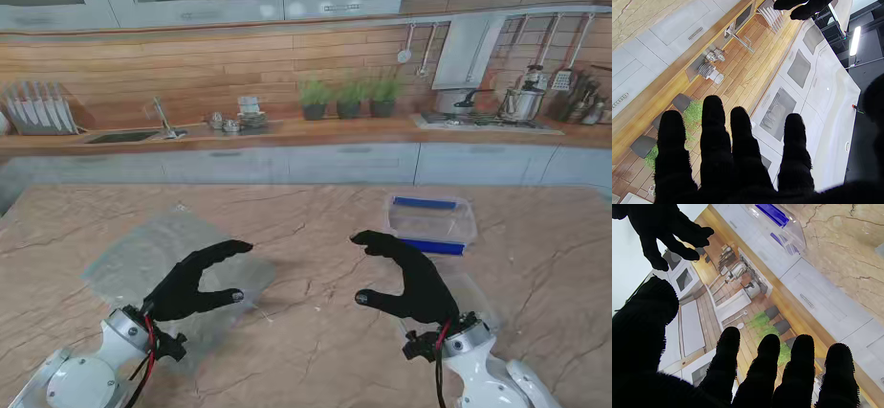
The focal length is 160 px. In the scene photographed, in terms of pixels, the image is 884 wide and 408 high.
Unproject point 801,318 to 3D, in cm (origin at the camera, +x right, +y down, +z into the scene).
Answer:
(19.1, 4.6, 58.2)

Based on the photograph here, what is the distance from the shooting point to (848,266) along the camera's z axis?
37.8 centimetres

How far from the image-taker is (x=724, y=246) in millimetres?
972

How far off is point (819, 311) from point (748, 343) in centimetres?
27.8

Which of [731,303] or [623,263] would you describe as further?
[623,263]

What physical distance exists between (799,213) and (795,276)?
0.292 metres

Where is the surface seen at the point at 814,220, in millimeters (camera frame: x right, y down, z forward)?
(150, -190, 369)

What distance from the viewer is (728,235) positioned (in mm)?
987

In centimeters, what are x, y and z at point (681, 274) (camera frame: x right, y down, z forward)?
(-44.9, -20.7, 111.1)

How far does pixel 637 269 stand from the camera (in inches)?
53.56

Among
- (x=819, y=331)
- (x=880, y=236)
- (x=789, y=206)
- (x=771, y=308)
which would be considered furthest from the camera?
(x=771, y=308)

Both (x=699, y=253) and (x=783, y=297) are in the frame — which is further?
(x=699, y=253)

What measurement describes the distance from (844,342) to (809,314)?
145 millimetres

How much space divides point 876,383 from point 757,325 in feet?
1.306

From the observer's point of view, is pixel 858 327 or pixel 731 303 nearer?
pixel 858 327

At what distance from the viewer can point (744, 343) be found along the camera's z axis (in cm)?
61.8

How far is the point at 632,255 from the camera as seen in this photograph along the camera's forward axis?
4.213 ft

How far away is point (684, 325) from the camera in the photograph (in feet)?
2.783

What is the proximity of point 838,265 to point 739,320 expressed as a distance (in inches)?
16.74

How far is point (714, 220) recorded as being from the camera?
3.592 ft

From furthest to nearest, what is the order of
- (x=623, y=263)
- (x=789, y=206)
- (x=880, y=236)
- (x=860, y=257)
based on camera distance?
1. (x=623, y=263)
2. (x=789, y=206)
3. (x=860, y=257)
4. (x=880, y=236)

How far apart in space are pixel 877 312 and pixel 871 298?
5.0 centimetres

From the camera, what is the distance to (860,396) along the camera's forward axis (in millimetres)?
398
